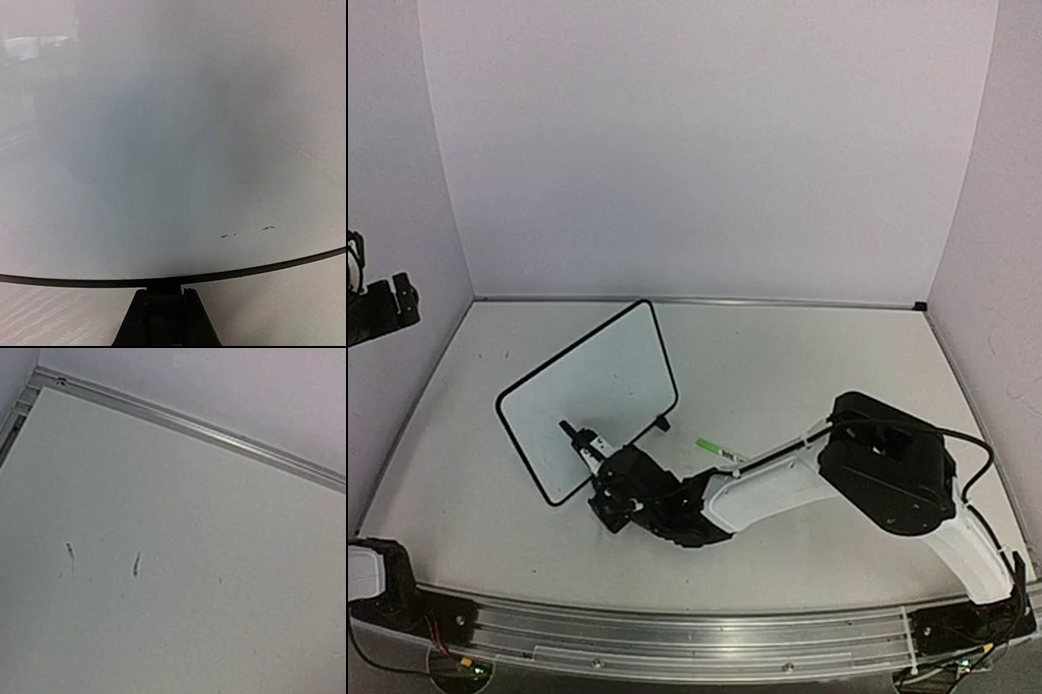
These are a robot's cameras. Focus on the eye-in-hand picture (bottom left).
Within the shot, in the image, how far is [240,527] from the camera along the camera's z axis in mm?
552

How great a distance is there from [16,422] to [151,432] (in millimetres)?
153

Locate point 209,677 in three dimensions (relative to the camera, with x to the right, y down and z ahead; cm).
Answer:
(3.5, 13.6, 44.4)

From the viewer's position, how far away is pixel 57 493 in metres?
0.50

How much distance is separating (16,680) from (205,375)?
1.289 ft

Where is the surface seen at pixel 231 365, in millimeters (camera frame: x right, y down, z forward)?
(70, -174, 577)

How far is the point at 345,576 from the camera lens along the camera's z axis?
0.56 metres

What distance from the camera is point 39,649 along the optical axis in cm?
40.9

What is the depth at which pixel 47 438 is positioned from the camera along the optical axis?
536 mm

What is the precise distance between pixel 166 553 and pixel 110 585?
6.9 cm

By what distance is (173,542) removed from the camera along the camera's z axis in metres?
0.51

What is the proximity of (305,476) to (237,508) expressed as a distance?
129mm

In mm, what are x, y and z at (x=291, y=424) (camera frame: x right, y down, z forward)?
(147, -115, 627)

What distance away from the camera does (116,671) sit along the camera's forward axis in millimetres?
421

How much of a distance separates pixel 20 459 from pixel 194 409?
9.12 inches

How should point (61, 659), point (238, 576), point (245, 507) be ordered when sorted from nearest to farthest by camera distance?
point (61, 659), point (238, 576), point (245, 507)

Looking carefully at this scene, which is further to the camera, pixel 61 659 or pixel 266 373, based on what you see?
pixel 266 373

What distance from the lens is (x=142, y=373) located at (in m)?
0.60

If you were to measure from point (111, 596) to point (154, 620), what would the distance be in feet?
0.14

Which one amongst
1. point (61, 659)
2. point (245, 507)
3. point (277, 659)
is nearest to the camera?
point (61, 659)

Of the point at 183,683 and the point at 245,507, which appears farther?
the point at 245,507

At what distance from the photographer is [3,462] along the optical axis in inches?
19.73

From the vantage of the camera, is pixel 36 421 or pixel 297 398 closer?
pixel 36 421
